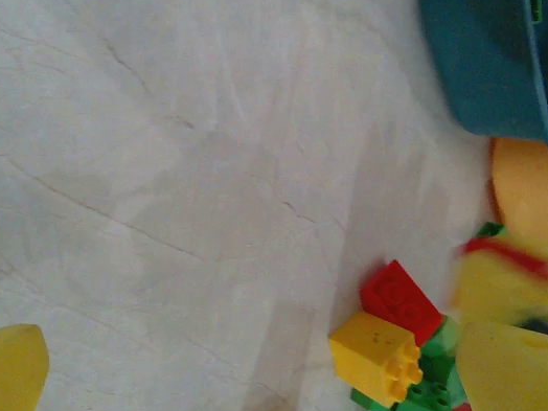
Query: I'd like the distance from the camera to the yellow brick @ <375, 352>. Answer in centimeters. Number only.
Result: 22.6
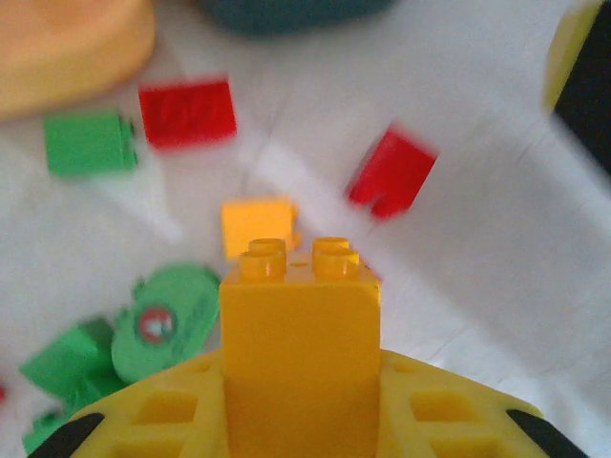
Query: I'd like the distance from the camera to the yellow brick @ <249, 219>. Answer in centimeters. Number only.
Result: 20.6
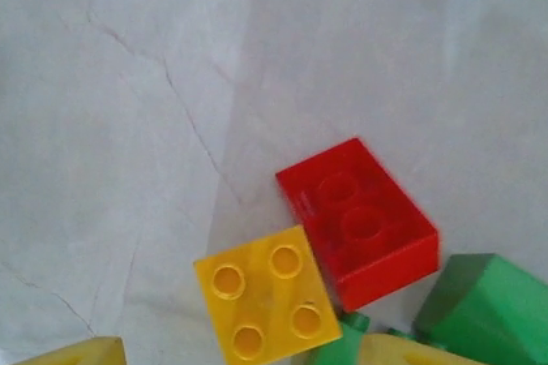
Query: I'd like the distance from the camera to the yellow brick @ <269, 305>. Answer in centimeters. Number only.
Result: 13.5
